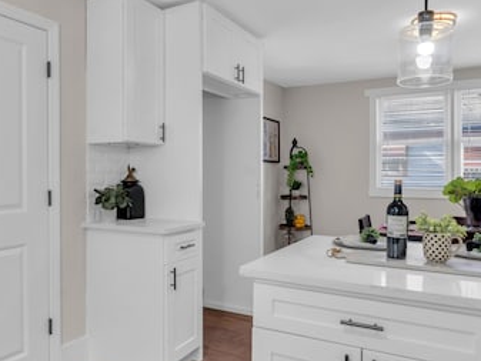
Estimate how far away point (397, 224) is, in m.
1.613
